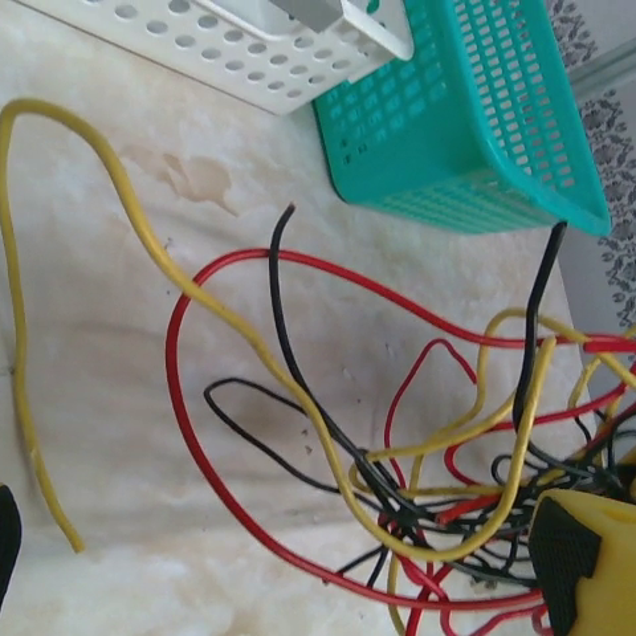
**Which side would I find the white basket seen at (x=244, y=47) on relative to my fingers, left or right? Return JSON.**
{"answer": "left"}

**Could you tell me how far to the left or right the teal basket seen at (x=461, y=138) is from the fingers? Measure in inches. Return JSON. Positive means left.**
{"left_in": -3.5}

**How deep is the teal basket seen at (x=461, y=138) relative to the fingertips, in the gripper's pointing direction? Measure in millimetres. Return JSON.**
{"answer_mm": 190}

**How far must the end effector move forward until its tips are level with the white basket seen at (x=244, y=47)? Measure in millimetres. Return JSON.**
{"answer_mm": 194}

